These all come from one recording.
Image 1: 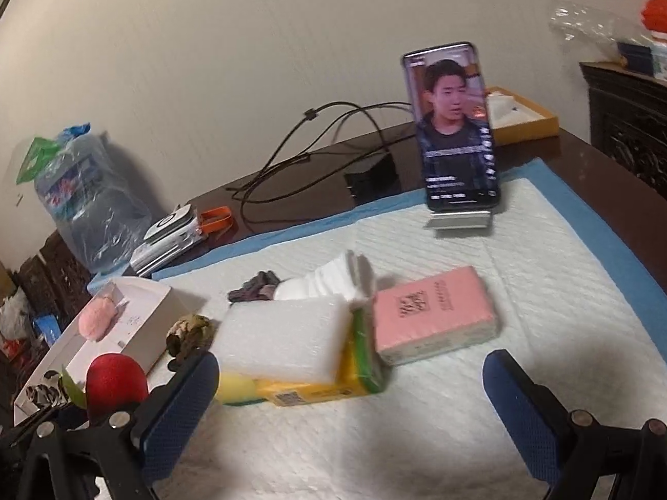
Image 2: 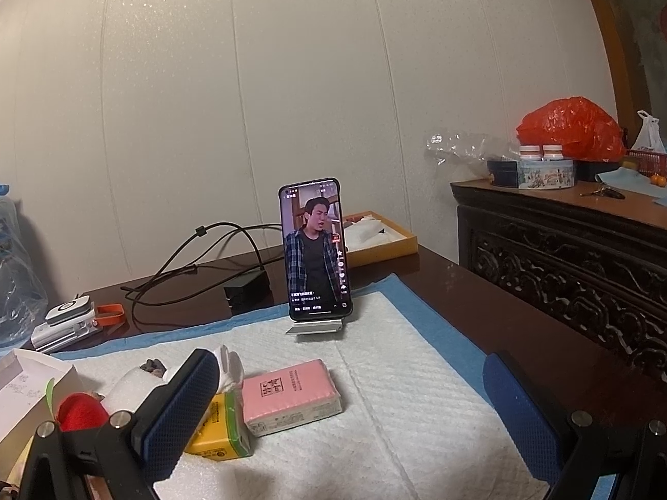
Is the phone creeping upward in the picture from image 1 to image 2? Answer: no
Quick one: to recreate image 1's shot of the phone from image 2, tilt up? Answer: no
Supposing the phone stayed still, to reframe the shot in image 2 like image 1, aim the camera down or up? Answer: down
